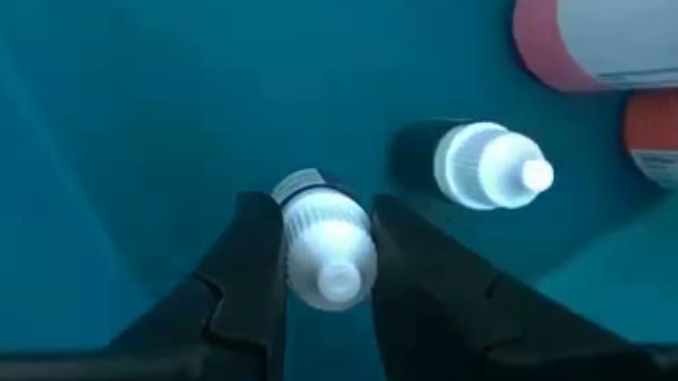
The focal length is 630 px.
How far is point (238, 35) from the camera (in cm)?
16.4
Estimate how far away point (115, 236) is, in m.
0.157
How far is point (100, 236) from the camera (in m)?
0.157
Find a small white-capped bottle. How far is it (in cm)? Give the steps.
Location: (474, 163)
Edge pixels: (472, 123), (472, 207)
Size in pixels = 207 - 123 = 84 px
Real size ≈ 1.9 cm
Depth = focal length × real size / size in pixels = 630 × 1.9 / 84 = 14.2 cm
